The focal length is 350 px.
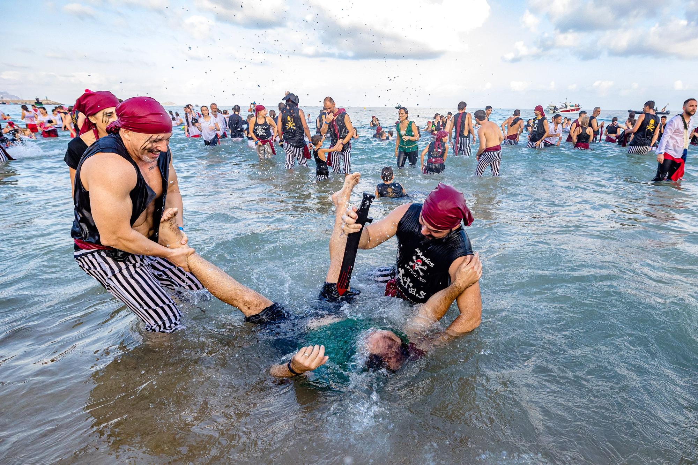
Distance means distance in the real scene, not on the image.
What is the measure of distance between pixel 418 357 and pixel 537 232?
4.04 m

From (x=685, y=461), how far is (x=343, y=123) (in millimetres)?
8584

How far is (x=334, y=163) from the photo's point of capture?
9977 mm

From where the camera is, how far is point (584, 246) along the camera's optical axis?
5.18m

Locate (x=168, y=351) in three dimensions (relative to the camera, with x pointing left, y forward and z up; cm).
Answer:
(152, 298, -100)

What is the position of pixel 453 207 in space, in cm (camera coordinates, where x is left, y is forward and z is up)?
(-76, 258, 18)

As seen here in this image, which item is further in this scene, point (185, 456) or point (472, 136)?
point (472, 136)

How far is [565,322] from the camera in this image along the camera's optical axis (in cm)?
347

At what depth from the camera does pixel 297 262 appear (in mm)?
4895

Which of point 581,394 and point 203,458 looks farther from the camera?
point 581,394

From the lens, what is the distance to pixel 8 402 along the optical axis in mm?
2455

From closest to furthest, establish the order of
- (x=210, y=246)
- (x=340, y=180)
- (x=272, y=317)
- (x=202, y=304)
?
(x=272, y=317) < (x=202, y=304) < (x=210, y=246) < (x=340, y=180)

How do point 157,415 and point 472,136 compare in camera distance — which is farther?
point 472,136

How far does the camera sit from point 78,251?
8.32 ft

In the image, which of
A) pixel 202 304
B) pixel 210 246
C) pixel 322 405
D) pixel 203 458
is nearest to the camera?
pixel 203 458

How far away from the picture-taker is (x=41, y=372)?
275 centimetres

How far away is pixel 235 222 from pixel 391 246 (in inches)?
112

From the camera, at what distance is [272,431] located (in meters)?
2.26

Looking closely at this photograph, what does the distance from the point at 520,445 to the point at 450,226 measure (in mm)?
1478

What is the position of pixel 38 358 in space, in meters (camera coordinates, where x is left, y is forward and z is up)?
(2.56, 2.91, -1.04)

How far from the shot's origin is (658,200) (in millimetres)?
7555

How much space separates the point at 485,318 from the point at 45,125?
23196 mm

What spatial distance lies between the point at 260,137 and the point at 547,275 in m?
10.5
